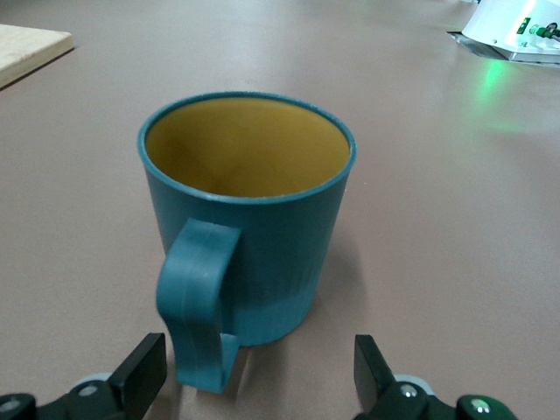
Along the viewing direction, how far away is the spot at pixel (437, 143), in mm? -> 345 mm
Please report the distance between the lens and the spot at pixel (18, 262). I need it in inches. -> 7.3 in
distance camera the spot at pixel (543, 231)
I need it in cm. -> 25.2 cm
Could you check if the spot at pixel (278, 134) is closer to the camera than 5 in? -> no
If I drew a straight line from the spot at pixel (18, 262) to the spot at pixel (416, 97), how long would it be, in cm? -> 44.4 cm
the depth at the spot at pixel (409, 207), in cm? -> 25.8 cm
